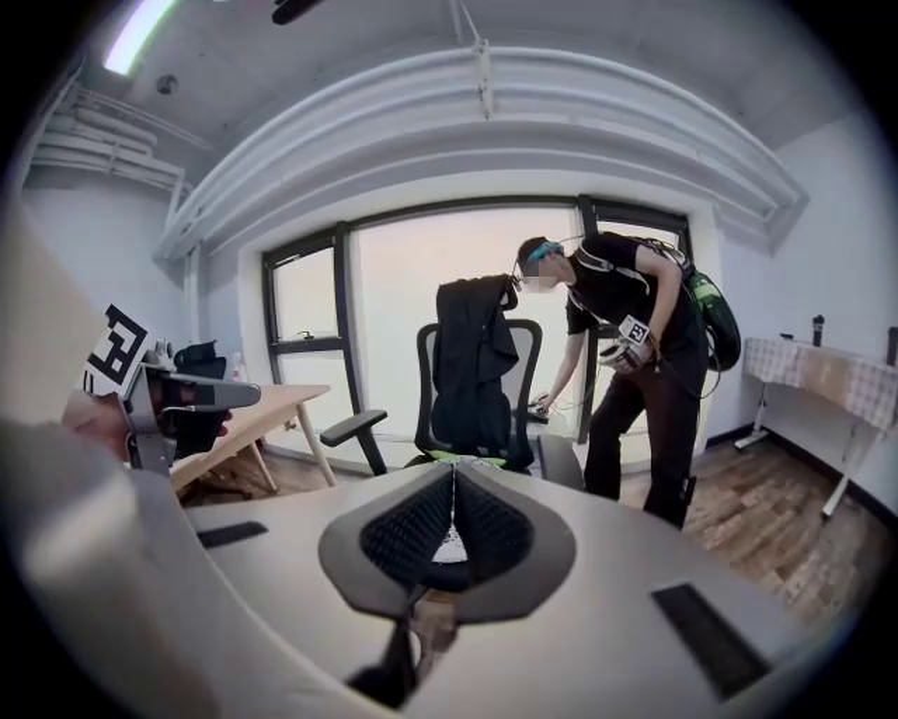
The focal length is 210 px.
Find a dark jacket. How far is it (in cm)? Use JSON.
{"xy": [474, 350], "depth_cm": 78.1}
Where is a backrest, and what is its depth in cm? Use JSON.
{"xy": [525, 330], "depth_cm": 74.3}
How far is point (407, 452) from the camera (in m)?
1.36
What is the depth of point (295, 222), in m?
1.10
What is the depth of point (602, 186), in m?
0.84
